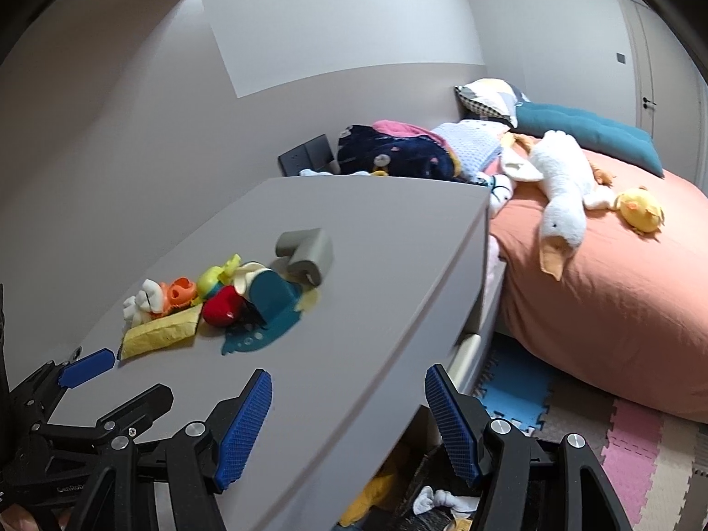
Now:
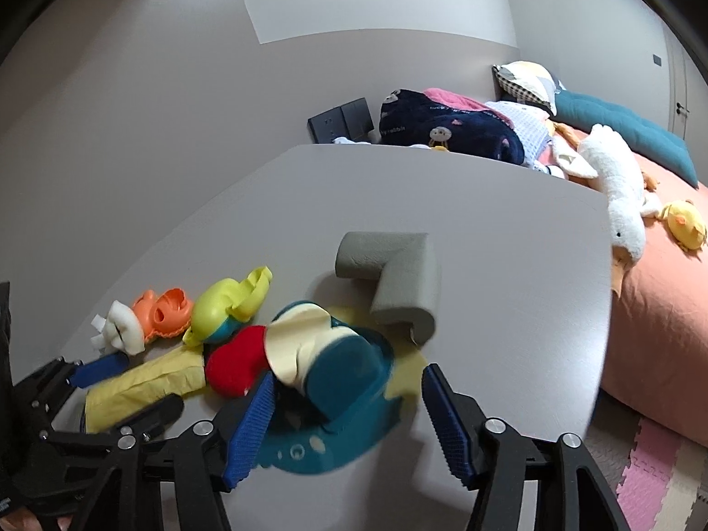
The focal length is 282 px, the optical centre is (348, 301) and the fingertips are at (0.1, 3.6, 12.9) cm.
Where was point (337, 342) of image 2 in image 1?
[264, 272]
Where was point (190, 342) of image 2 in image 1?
[194, 301]
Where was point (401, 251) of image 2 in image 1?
[307, 237]
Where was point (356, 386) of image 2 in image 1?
[278, 303]
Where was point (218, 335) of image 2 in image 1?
[212, 292]
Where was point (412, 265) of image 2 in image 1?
[310, 241]
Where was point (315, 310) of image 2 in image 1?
[259, 265]
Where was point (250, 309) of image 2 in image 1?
[229, 273]
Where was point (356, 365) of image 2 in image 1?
[274, 287]
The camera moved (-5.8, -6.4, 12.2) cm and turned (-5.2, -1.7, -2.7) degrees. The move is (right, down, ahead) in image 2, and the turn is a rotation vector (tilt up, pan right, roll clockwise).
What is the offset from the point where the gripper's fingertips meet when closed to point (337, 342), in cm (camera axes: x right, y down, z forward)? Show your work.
Same point in image 1: (264, 272)
Lens distortion: small
Corrected for the turn = (264, 272) rotated by (5.2, 1.7, 2.7) degrees = (274, 242)
Parallax in y = 242 - 342 = -100 px
Pixels from centre = 242 - 301 = -59 px
Depth = (focal length * move down - pixels from centre * move ahead) / parallax = (282 * (-6.4) - (-59) * 12.2) / (-100) = (-1804.8 - (-719.8)) / (-100) = -1085 / (-100) = 10.8 cm
Right of the camera = (x - centre x) * depth / focal length = (337 - 348) * 10.8 / 282 = -0.4 cm
Down from the camera = (y - centre y) * depth / focal length = (342 - 301) * 10.8 / 282 = 1.6 cm
From the fingertips = (right, down, depth) - fingertips = (-0.4, 1.6, 10.8) - (0.1, 3.6, 12.9) = (-0.5, -2.0, -2.1) cm
Would the fingertips close on that exact spot? no
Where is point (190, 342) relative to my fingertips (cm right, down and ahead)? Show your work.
Same point in image 1: (194, 301)
Lens distortion: too large to triangulate
Estimated depth: about 16.5 cm
Right of the camera: about -10.5 cm
Down from the camera: about 2.7 cm
From the fingertips = (right, down, depth) - fingertips = (-10.5, 2.7, 16.5) - (0.1, 3.6, 12.9) = (-10.6, -0.9, 3.6) cm
Would the fingertips close on that exact spot? no
